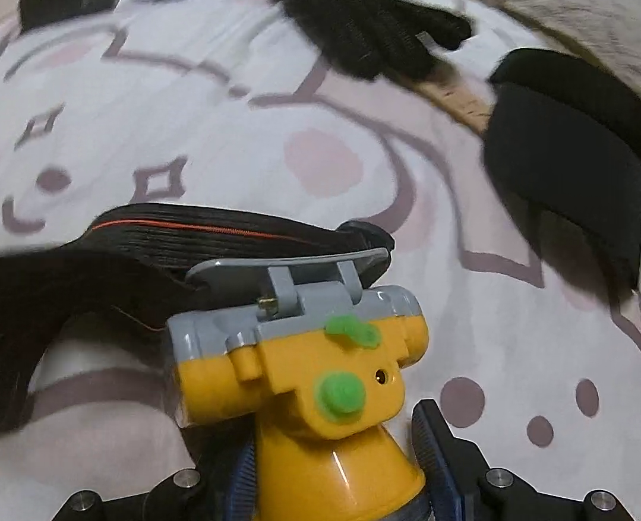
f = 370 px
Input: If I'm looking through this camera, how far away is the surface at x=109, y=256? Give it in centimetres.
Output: The depth is 8.6 cm.
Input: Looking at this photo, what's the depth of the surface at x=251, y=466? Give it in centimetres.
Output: Estimated at 8.4 cm.
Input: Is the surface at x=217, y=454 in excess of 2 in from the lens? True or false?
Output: true
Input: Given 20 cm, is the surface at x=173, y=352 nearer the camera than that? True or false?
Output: true
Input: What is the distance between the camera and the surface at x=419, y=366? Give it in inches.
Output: Roughly 5.3 in from the viewpoint.
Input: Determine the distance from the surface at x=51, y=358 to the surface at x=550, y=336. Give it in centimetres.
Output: About 22.3 cm.
